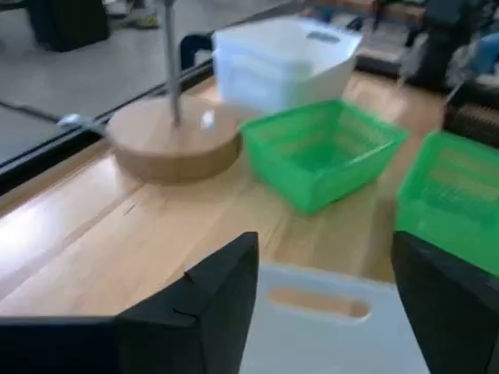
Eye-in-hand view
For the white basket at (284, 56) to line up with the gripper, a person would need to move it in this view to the right.
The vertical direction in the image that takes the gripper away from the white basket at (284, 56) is down.
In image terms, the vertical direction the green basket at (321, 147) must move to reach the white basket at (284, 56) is up.
